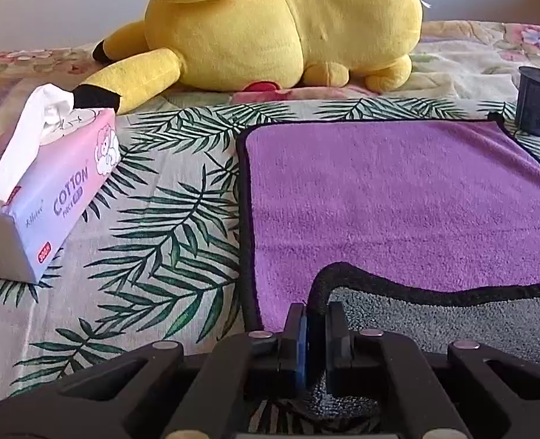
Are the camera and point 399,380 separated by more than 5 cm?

yes

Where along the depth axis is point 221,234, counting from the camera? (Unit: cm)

about 28.5 cm

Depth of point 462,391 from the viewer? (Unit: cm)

about 7.7 cm

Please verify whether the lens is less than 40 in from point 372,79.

yes

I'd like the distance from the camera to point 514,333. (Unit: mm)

about 166 mm

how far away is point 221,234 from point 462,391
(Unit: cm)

about 22.1 cm

